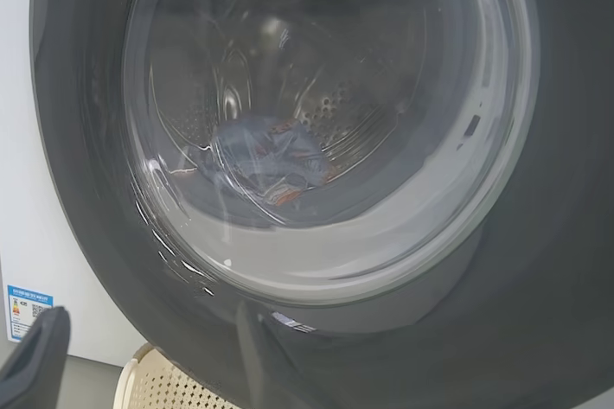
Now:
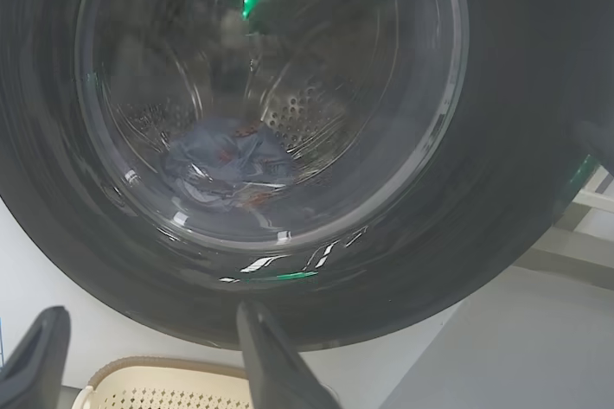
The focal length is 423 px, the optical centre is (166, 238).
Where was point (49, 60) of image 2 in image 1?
[108, 68]
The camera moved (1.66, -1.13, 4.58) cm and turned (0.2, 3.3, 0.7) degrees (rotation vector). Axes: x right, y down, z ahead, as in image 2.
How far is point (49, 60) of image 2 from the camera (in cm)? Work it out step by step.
In image 1: (108, 68)
Lens distortion: small
Without the rotation = (108, 68) rotated by (-0.2, -3.3, -0.7) degrees = (81, 69)
Disparity in x = 81 - 49 = 32 px
Pixels from centre = 81 - 166 = -85 px
Depth = (focal length * move right - pixels from centre * move ahead) / disparity = (423 * 1.66 - (-85) * 4.58) / 32 = (702.18 - (-389.3)) / 32 = 1091.48 / 32 = 34.1 cm
